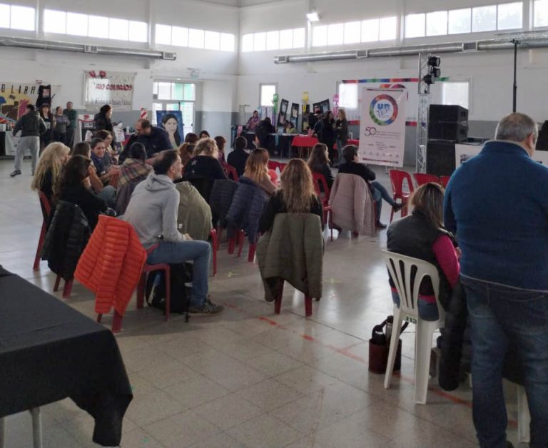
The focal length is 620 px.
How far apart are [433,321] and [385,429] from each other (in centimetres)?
61

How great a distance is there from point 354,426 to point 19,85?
15.5 m

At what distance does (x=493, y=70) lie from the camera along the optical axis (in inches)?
572

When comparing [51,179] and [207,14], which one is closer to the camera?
[51,179]

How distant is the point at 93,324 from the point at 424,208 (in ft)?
5.88

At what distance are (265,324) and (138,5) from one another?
1621cm

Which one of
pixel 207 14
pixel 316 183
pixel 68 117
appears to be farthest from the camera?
pixel 207 14

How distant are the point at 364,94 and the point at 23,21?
395 inches

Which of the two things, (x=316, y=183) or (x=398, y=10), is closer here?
(x=316, y=183)

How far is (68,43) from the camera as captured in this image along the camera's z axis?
16719 millimetres

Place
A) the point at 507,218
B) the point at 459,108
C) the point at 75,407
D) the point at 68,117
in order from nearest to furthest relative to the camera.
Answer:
1. the point at 507,218
2. the point at 75,407
3. the point at 459,108
4. the point at 68,117

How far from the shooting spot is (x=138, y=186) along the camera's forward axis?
430 centimetres

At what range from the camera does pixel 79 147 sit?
5598 millimetres

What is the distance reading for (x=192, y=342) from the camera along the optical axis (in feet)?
12.9

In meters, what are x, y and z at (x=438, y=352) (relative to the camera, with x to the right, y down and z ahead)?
(0.90, 0.70, 3.41)

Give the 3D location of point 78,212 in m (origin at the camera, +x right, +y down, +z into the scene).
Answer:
(-1.42, -0.08, 4.53)

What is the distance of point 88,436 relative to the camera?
2738 mm

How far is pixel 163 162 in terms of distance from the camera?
416 centimetres

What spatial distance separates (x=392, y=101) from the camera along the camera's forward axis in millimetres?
11086

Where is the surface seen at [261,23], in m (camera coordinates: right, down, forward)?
(-0.40, -6.47, 20.09)

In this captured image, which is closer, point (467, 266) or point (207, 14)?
point (467, 266)

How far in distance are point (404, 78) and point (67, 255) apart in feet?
43.2

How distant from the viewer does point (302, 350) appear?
383cm
